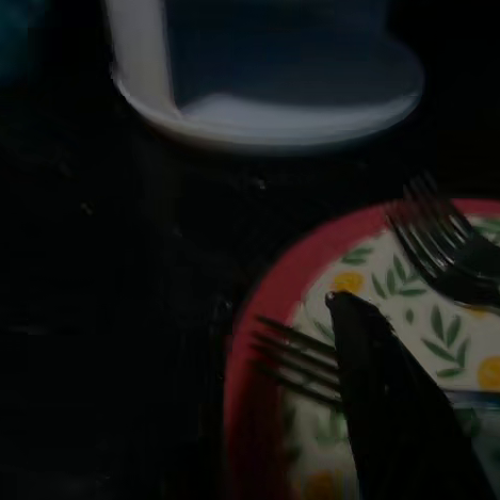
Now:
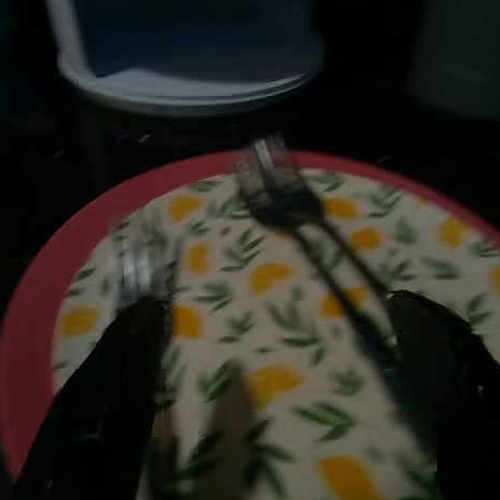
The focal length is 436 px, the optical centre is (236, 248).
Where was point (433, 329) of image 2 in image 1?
on the gripper
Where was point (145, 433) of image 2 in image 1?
on the gripper
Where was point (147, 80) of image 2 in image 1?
[235, 115]
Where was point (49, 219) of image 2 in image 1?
[213, 334]
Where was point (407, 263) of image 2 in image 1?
out of view
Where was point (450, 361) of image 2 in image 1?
on the gripper
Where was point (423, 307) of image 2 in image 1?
on the gripper
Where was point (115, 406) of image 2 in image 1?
on the gripper
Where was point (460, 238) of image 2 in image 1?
out of view
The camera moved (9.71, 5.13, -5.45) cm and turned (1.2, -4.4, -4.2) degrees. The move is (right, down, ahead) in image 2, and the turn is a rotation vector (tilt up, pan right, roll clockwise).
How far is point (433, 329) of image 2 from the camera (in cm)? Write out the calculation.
Match in image 1: it moves with the camera, so can't triangulate
Estimated depth ≈ 8.8 cm
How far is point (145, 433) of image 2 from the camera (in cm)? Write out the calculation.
Match in image 1: it moves with the camera, so can't triangulate
Estimated depth ≈ 8.4 cm
